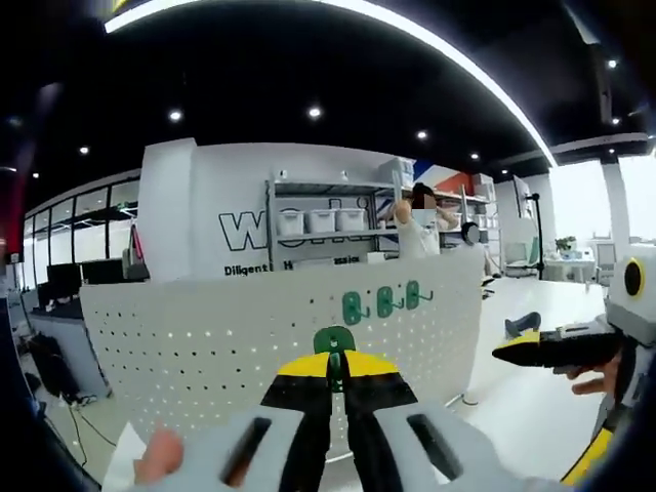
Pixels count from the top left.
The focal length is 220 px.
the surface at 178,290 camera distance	19.5 cm.
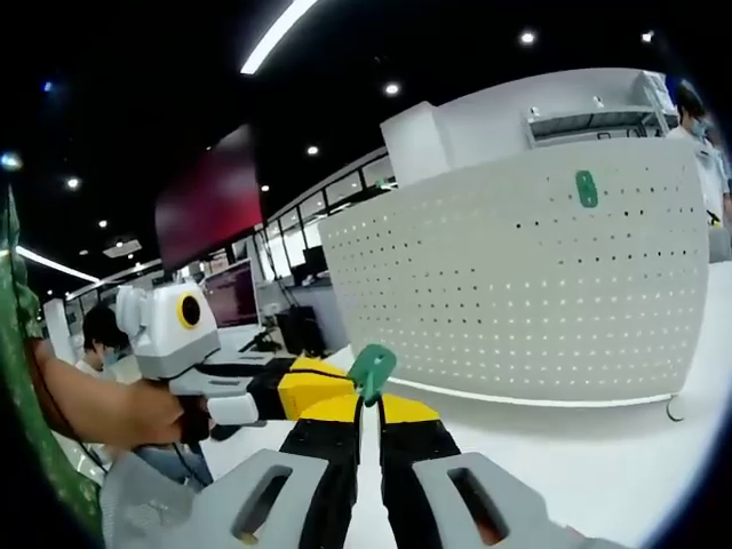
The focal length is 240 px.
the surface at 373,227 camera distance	41.5 cm.
